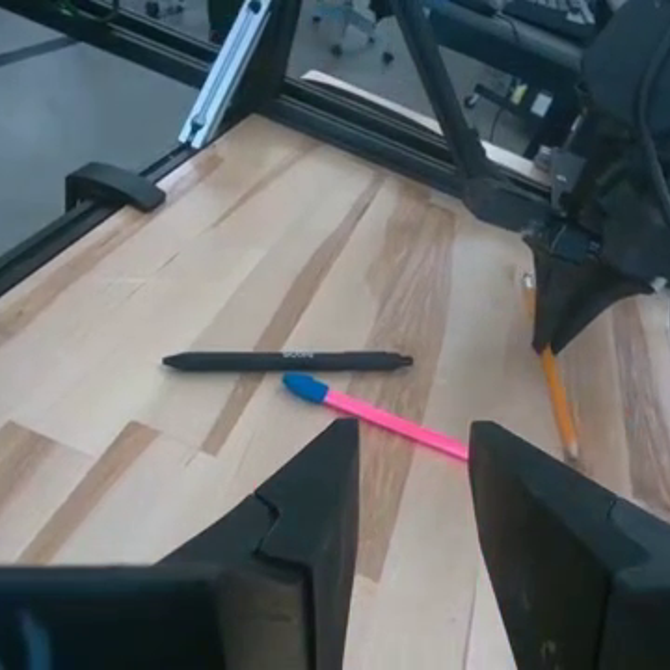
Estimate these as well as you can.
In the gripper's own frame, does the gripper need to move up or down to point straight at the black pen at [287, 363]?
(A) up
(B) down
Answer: B
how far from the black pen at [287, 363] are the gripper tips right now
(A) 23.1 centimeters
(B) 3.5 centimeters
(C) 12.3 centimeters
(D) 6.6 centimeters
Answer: A
